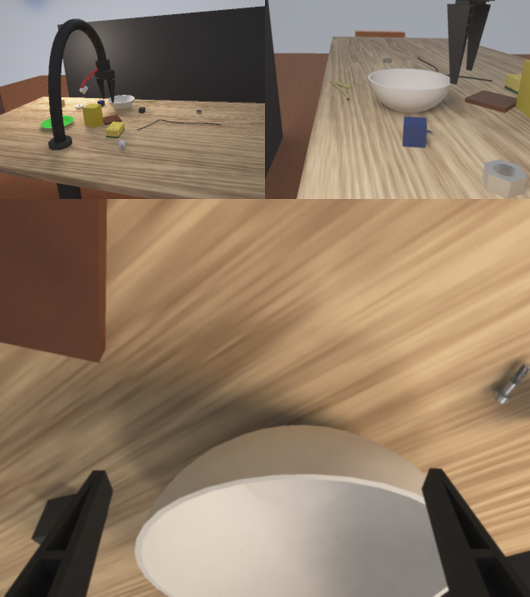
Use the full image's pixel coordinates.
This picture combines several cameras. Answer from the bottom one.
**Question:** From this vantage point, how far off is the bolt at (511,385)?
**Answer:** roughly 20 centimeters

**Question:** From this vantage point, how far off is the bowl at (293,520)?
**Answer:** roughly 28 centimeters

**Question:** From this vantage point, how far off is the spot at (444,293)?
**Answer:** roughly 17 centimeters

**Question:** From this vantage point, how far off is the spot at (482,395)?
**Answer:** roughly 21 centimeters

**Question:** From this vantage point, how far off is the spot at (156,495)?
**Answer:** roughly 28 centimeters

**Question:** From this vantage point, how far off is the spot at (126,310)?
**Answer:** roughly 18 centimeters

